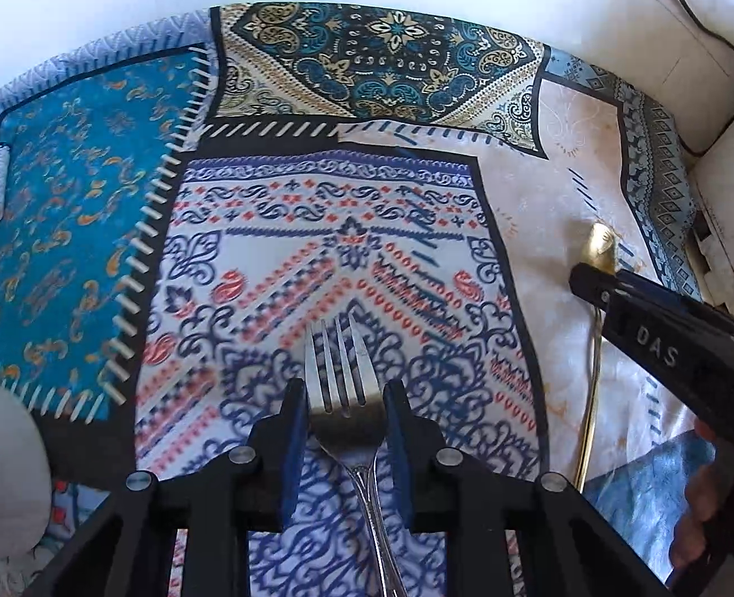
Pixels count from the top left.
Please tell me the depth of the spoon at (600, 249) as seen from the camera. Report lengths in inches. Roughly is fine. 7
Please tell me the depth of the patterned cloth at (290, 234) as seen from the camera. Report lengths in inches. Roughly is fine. 6
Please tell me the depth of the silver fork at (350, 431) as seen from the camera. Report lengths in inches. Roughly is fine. 5
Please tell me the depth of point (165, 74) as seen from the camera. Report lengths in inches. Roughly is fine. 8
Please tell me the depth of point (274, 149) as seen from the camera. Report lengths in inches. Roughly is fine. 7
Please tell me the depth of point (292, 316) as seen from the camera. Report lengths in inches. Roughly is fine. 6
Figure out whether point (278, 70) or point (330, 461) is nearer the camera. point (330, 461)
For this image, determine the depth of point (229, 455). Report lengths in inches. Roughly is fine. 3
